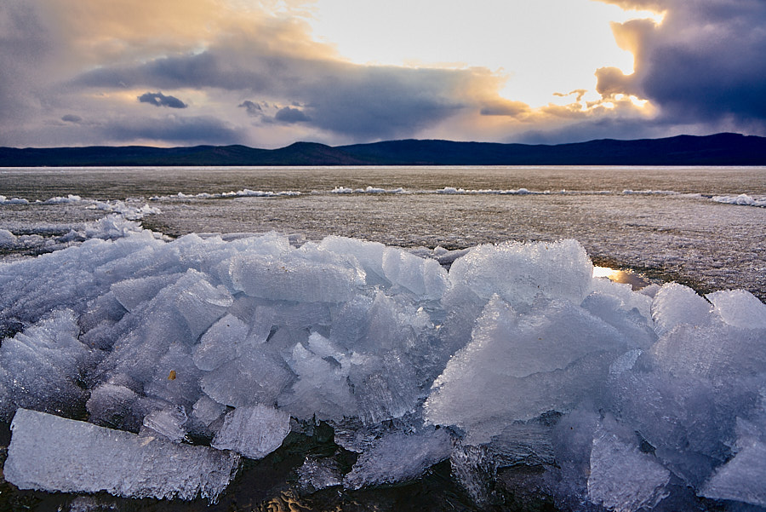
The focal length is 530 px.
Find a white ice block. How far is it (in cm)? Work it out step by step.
Pixel: (111, 460)
Opposite edges: (8, 448), (233, 475)
Span in pixels = √((233 - 8)² + (475 - 448)²) = 227 px
True span ≈ 45.2 cm
Depth = focal length × true span / span in pixels = 530 × 45.2 / 227 = 105.5 cm
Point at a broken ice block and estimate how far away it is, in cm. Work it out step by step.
Pixel: (399, 458)
Opposite edges: (344, 480), (451, 438)
Span in pixels = √((451 - 344)² + (480 - 438)²) = 115 px
True span ≈ 23.9 cm
Depth = focal length × true span / span in pixels = 530 × 23.9 / 115 = 110.1 cm
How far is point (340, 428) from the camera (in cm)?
120.1
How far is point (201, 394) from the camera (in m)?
1.265
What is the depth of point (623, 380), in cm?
110.7
